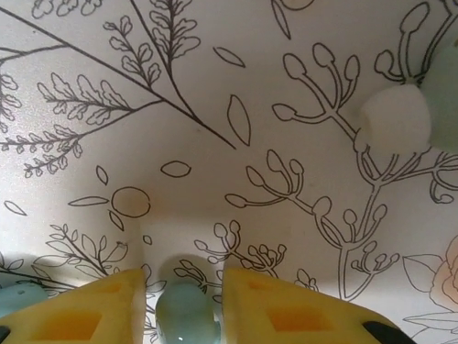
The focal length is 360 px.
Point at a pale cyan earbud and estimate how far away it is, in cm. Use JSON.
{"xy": [185, 332], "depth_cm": 8.8}
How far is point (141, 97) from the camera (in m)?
0.070
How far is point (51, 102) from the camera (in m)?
0.071
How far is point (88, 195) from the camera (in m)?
0.082
